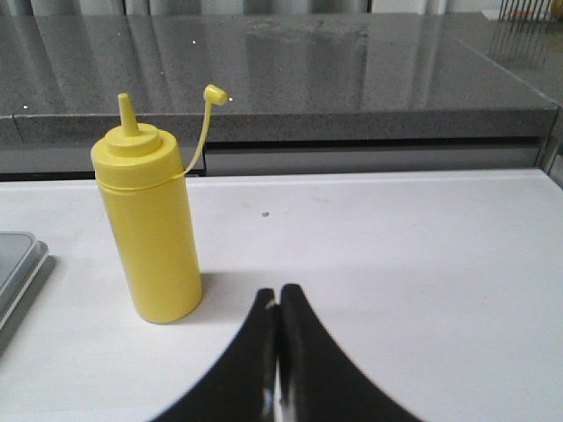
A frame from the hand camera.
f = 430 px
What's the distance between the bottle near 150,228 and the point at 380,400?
11.0 inches
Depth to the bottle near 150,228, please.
12.8 inches
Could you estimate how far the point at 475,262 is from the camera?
17.7 inches
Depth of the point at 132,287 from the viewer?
14.6 inches
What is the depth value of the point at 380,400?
2.7 inches
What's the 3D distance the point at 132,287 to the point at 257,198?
8.6 inches
